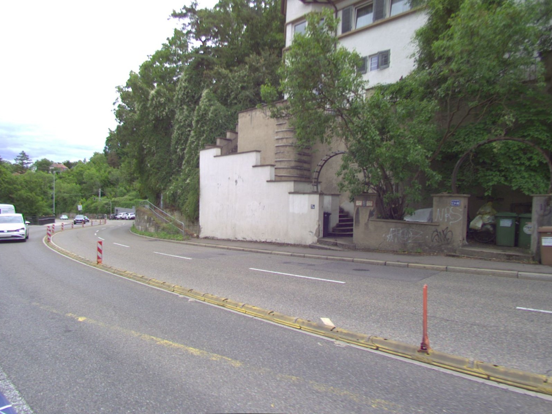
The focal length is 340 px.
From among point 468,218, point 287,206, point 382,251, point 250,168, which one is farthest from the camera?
point 250,168

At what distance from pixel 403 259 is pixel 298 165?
8741 millimetres

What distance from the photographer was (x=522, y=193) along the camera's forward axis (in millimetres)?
12384

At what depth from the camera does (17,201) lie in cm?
6223

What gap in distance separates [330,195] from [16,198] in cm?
5923

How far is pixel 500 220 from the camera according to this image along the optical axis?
11.6 m

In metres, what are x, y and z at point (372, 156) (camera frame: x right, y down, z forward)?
(2.89, -1.50, 10.69)

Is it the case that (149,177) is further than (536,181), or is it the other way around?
(149,177)

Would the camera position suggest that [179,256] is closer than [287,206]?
Yes

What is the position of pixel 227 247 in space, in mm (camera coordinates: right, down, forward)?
(-2178, 1766, 15360)

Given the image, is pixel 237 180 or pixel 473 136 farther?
pixel 237 180

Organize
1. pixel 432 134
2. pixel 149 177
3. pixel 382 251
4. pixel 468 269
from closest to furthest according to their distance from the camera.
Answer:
pixel 468 269 < pixel 382 251 < pixel 432 134 < pixel 149 177

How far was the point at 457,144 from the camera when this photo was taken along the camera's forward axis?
1167 centimetres

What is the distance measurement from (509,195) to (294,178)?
8835mm

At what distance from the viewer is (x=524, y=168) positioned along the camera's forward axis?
416 inches

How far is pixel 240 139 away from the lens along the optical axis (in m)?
20.3

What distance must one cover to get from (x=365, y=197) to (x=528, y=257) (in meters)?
4.76

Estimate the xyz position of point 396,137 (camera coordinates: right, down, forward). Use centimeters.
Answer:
(366, -207, 1087)

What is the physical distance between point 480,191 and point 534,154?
197 centimetres

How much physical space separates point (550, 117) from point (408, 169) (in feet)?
15.6

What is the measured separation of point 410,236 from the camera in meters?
11.5

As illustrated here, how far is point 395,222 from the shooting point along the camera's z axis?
38.7 ft

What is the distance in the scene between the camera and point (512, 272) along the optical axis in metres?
8.38
